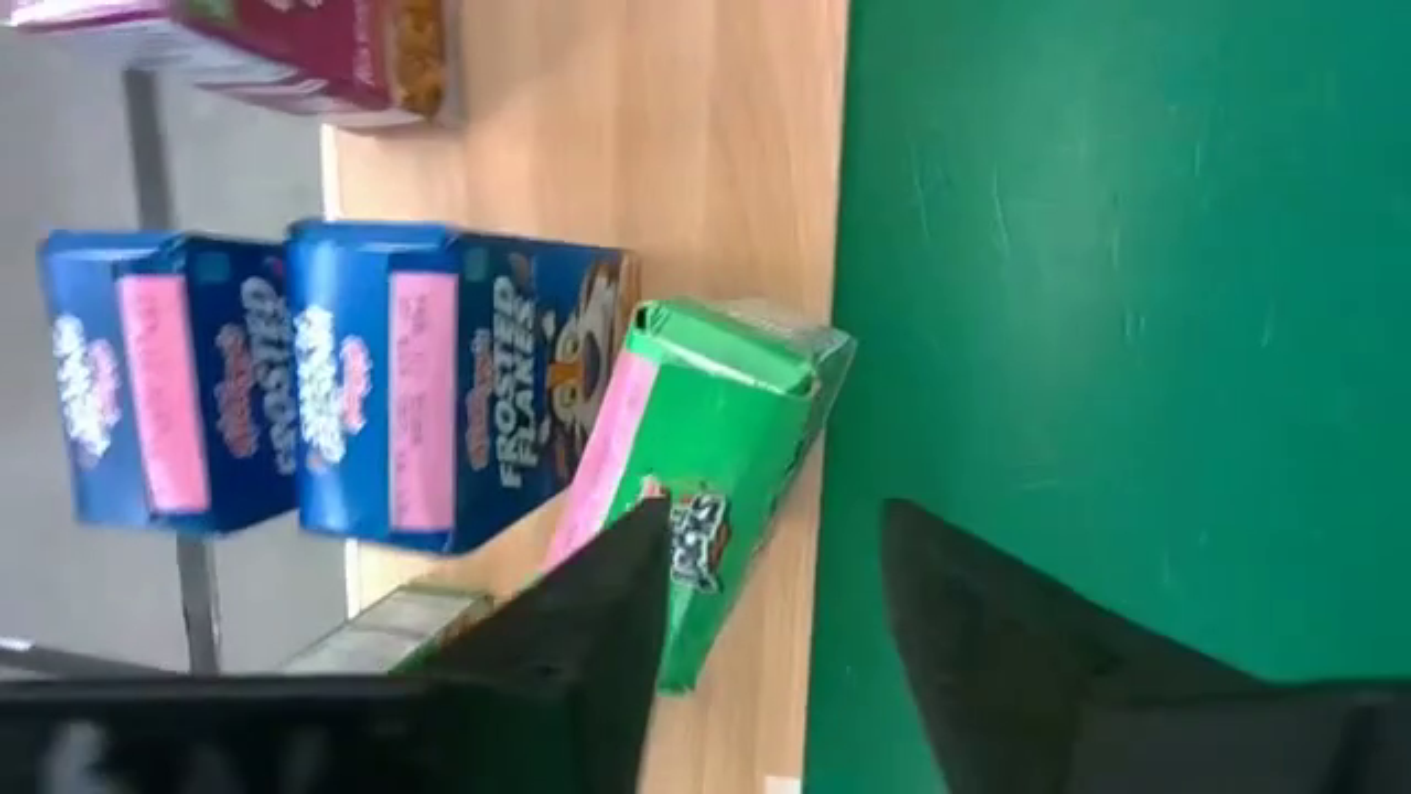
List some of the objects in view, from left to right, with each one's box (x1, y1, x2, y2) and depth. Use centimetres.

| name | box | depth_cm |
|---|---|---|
| purple cereal box | [4, 0, 448, 128] | 20.2 |
| blue cereal box | [40, 232, 298, 534] | 16.0 |
| green cereal box | [278, 584, 492, 675] | 26.0 |
| blue cereal box | [289, 221, 637, 556] | 14.7 |
| green cereal box | [547, 300, 855, 693] | 13.0 |

